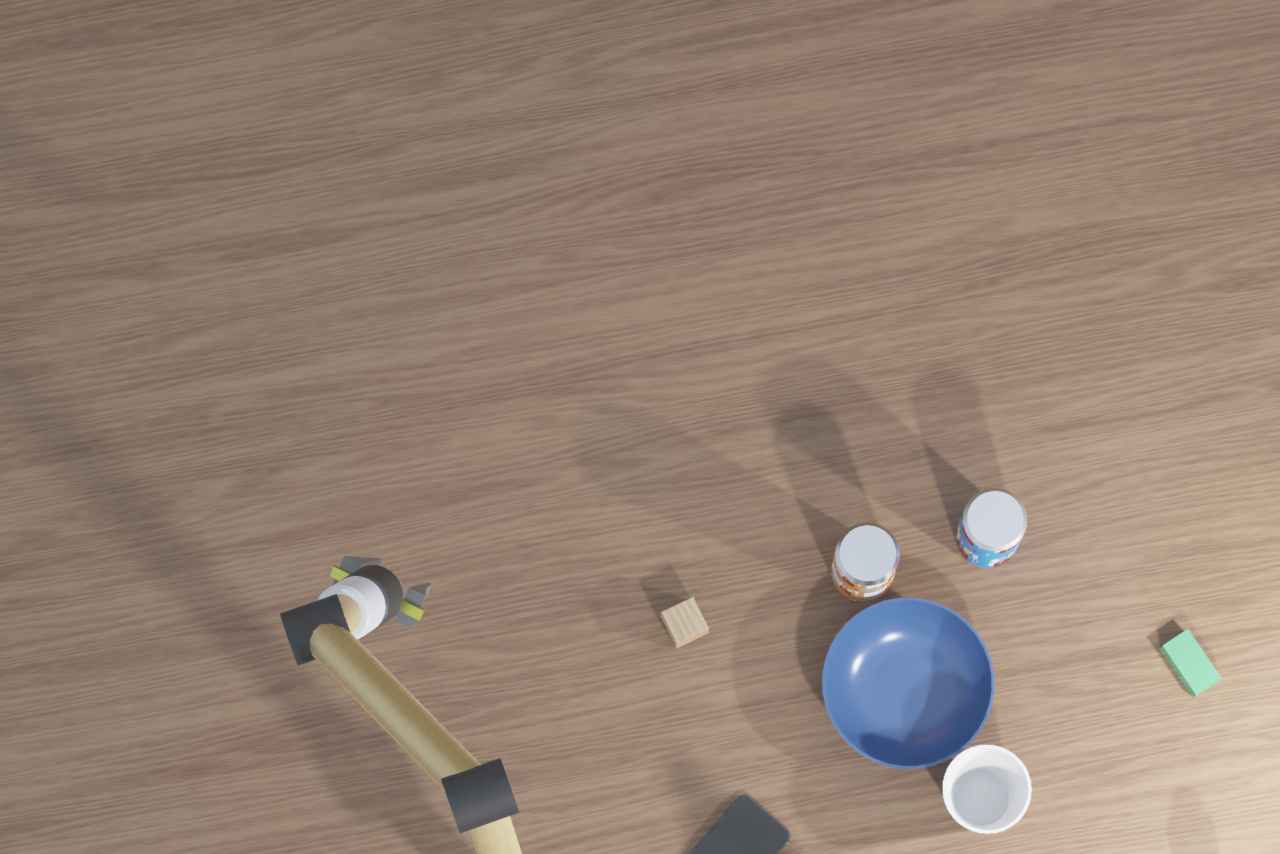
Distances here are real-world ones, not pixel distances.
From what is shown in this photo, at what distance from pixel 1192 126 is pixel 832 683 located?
720 millimetres

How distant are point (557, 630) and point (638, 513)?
5.93 inches

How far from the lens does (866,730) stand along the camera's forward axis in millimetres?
5007

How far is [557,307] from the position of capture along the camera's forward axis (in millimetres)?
5101

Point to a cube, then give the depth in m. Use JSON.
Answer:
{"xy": [684, 622], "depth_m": 5.002}

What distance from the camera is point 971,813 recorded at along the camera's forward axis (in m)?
4.999

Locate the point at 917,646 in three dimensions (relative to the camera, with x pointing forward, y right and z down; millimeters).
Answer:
(5030, 291, 230)

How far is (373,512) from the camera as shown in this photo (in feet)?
16.605

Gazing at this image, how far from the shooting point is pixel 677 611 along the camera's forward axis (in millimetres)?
5004

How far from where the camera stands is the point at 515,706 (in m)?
5.024

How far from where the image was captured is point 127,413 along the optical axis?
200.03 inches

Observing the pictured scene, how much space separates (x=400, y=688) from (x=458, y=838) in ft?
2.118

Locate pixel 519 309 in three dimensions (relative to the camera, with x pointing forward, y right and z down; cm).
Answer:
(510.1, -12.8, -12.5)

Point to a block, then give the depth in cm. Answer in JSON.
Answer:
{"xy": [1190, 663], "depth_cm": 500.7}

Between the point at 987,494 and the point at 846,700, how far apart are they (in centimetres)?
26.8

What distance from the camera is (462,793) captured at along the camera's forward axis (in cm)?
426.2
